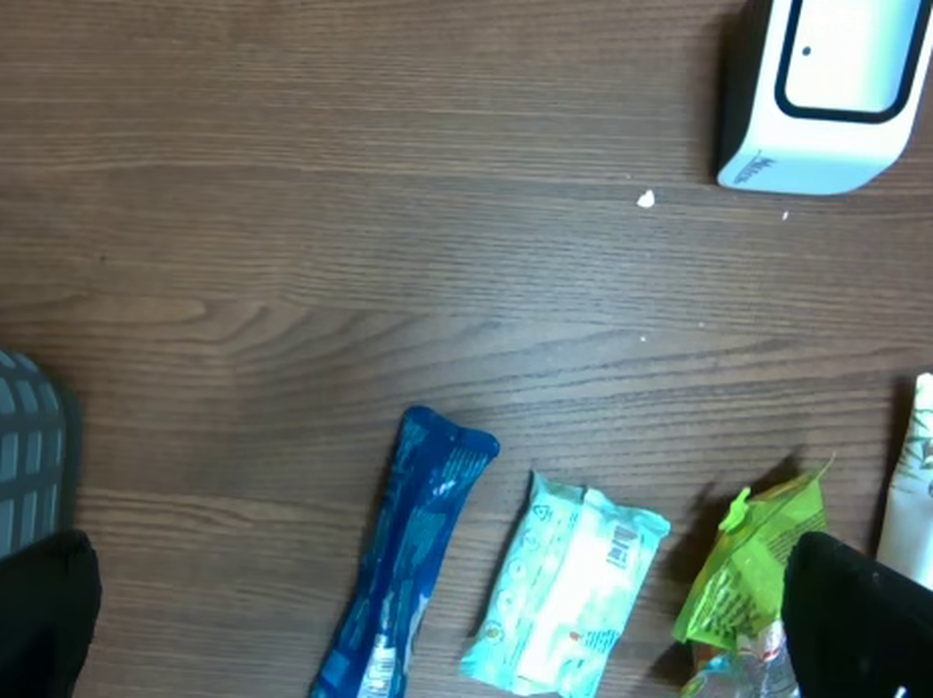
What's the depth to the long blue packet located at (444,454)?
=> 14.9 inches from the camera.
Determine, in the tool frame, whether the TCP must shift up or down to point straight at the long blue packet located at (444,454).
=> Move down.
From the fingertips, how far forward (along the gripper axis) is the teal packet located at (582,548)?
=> Around 8.4 inches forward.
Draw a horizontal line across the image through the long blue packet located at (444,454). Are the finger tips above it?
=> No.
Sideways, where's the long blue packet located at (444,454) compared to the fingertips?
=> Close to 0.3 inches to the right.
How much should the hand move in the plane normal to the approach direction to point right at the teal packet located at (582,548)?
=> It's 3.4 inches to the right and 7.9 inches down in the gripper's frame.
